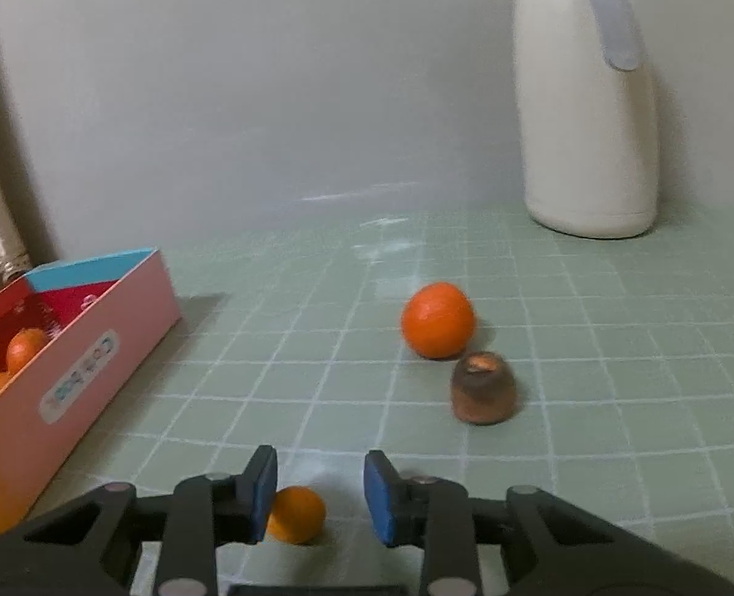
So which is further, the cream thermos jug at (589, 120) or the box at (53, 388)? the cream thermos jug
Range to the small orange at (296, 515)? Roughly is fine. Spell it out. thirteen centimetres
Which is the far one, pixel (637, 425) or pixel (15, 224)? pixel (15, 224)
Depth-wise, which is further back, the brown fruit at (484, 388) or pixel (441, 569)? the brown fruit at (484, 388)
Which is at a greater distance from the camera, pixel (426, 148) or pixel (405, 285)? pixel (426, 148)
